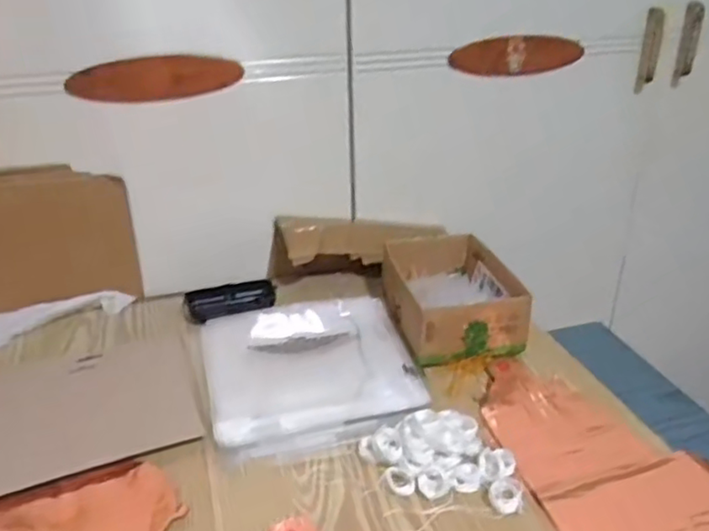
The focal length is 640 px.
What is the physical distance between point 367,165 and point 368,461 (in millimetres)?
448

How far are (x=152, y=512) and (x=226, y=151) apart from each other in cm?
45.9

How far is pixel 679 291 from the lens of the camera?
50.78 inches

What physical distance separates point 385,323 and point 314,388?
0.147 m

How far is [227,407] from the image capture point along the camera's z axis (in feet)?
2.016

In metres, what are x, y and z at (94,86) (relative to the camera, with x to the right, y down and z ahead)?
(-0.299, -0.206, 0.731)

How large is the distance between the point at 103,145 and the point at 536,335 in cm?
55.7

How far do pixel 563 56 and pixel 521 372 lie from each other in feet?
1.513

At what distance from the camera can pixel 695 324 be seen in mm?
1298

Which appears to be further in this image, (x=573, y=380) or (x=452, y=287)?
(x=452, y=287)

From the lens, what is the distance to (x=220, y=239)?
2.788 ft

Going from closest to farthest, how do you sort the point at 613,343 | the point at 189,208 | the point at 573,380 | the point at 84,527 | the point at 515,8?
the point at 84,527
the point at 573,380
the point at 613,343
the point at 189,208
the point at 515,8

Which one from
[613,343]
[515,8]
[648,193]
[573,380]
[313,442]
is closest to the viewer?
[313,442]

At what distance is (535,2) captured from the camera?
167.0 cm

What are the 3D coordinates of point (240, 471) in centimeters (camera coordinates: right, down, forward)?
(-9.9, 17.9, 55.1)

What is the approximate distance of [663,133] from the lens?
1.211m

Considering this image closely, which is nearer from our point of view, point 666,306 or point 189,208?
point 189,208

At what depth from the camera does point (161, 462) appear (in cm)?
55.6

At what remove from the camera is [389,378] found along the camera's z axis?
650 millimetres

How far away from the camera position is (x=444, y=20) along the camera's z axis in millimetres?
1836

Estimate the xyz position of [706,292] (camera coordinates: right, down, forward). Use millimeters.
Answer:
(710, 55, 1285)

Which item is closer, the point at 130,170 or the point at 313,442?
the point at 313,442

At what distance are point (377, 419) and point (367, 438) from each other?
27 millimetres
